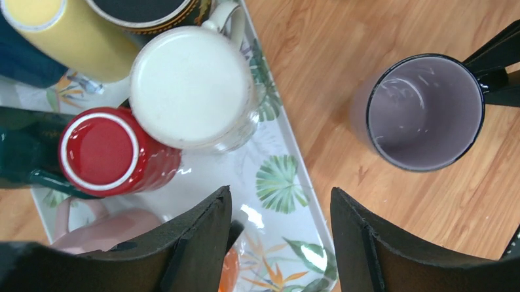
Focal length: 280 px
Which side of the green mug at (31, 129), left or right in the image, would need padding to protect it from a sideways knock against the pink mug at (111, 230)?
=> right
Viewing the camera frame correctly, on which side of the gripper is the pink mug at (111, 230), right or left?
=> left
In a left-right flipped copy of this picture, which side would the red mug at (116, 163) be on relative to the green mug at (31, 129), left or right?
=> left
Does dragging the red mug at (116, 163) leftward take it away from the middle of the image?
=> yes
If paint floods the photo upward from the bottom, does the pink mug at (111, 230) stay clear of it longer than the red mug at (116, 163)?
=> no
